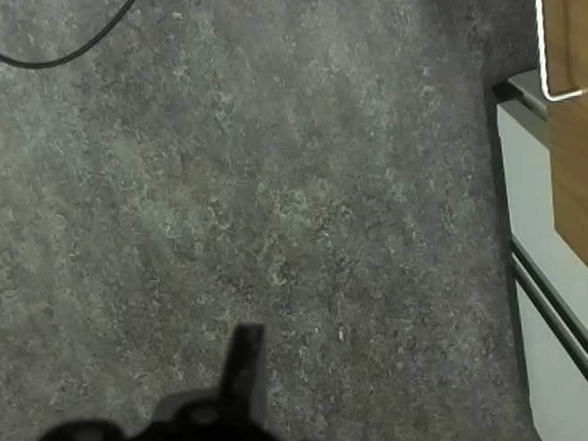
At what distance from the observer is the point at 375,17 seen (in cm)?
131.7

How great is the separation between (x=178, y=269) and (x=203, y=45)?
1.716 feet

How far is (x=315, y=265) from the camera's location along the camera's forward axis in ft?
5.197

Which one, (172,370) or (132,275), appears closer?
(132,275)

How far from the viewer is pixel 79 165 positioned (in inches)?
56.47

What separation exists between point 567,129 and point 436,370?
1276 mm

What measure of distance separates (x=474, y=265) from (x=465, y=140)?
326mm

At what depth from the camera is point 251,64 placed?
1.353 meters

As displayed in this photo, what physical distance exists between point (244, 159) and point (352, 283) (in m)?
0.409

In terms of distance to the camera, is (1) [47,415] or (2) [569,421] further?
(1) [47,415]

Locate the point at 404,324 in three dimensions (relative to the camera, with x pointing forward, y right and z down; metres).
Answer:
(1.676, 0.282, 0.264)

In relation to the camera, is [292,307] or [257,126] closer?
[257,126]

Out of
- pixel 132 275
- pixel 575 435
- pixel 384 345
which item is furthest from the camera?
pixel 384 345

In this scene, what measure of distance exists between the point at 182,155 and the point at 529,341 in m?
0.906

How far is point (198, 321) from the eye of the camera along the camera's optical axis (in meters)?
1.642

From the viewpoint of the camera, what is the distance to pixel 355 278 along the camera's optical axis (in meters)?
1.607

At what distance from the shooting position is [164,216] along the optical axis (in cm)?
150.5

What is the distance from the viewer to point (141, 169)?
4.748ft

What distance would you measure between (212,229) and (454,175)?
1.835 ft

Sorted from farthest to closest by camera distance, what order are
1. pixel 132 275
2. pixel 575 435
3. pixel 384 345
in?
1. pixel 384 345
2. pixel 132 275
3. pixel 575 435

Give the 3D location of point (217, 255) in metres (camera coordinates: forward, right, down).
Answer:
(1.560, -0.178, 0.084)

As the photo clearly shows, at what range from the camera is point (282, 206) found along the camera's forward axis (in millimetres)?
1508

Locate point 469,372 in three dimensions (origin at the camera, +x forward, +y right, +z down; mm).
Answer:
(1758, 472, 409)
